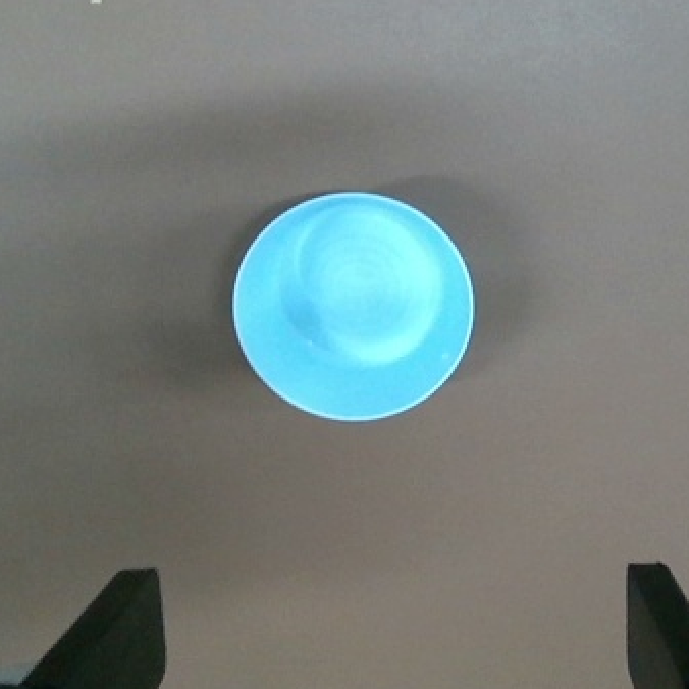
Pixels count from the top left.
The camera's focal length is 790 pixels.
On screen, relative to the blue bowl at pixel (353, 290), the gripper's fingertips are lower.
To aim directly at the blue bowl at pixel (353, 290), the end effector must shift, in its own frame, up.
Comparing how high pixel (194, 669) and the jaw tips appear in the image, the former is lower.
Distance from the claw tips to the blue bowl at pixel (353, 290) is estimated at 0.286 m.
